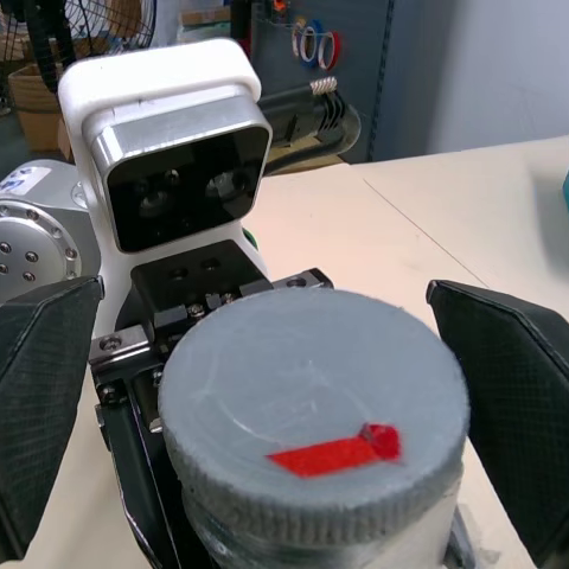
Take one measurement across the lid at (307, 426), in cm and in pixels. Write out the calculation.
True size ≈ 4.2 cm
Opposite edges: (162, 426), (468, 426)
Size in the image = 468 - 162 = 306 px
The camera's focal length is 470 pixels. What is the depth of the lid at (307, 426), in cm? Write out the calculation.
Depth = focal length * true size / size in the image = 470 * 4.2 / 306 = 6.5 cm
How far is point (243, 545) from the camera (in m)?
0.06
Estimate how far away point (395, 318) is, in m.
0.08
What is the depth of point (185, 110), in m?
0.10
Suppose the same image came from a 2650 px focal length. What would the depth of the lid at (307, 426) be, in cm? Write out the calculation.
Depth = focal length * true size / size in the image = 2650 * 4.2 / 306 = 36.4 cm
